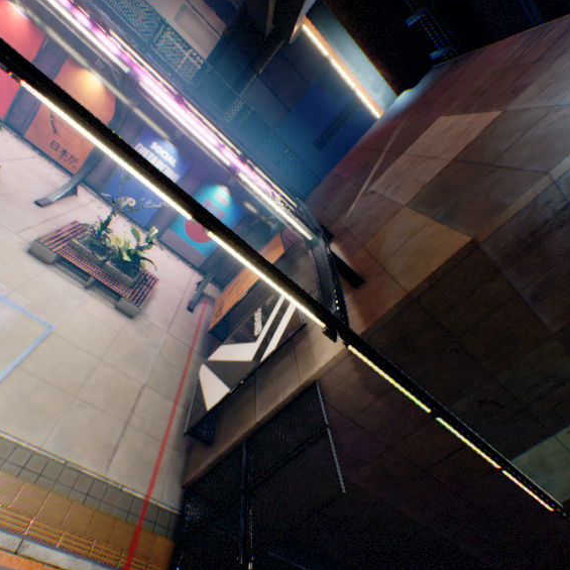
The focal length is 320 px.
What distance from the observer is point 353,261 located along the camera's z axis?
895cm

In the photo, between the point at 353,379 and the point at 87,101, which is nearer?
the point at 353,379

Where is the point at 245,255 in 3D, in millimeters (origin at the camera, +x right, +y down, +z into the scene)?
(-489, -354, 3936)

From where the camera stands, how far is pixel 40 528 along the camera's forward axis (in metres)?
5.75

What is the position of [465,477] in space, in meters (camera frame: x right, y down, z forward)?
(4.99, 5.35, 9.09)

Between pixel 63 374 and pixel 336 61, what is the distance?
69.4ft

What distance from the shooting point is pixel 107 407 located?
27.6 ft

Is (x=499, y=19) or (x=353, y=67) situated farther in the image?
(x=353, y=67)

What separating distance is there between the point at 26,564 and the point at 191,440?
4.60 metres

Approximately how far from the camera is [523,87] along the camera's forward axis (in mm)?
8023

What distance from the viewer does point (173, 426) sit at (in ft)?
31.2

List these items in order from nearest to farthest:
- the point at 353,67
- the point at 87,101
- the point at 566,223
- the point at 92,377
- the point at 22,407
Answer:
the point at 566,223
the point at 22,407
the point at 92,377
the point at 87,101
the point at 353,67

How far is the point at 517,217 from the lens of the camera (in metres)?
5.99

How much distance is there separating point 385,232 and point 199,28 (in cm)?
3350

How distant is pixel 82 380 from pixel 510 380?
10722mm

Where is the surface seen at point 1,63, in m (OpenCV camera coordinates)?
(-2.67, -2.08, 2.96)

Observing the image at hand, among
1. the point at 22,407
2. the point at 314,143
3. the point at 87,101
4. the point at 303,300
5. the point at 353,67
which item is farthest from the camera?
the point at 314,143

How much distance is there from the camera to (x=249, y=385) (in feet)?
29.5

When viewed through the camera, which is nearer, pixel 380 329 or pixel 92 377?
pixel 380 329

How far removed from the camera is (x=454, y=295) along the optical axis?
6.56 metres

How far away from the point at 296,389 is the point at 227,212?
12.1 m

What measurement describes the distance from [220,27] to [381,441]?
36.9 m

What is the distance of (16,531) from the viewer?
5.49 metres
